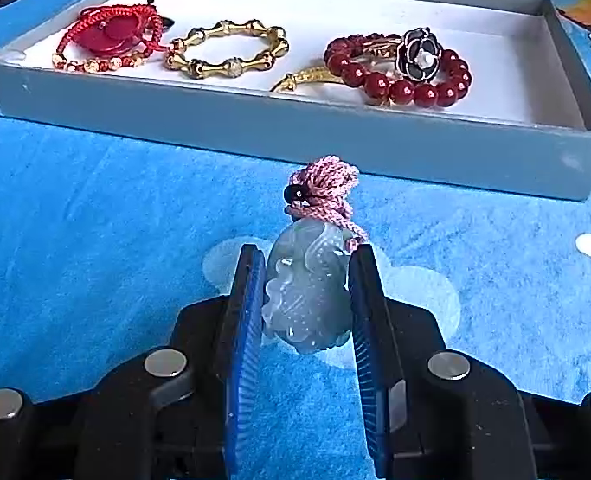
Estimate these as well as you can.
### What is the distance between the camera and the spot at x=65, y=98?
~9.1 in

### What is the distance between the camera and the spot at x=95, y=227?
~7.7 in

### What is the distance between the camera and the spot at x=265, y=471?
~5.0 in

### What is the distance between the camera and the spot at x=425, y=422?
~3.0 in

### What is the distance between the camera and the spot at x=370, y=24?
~12.8 in

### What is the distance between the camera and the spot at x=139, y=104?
~8.7 in

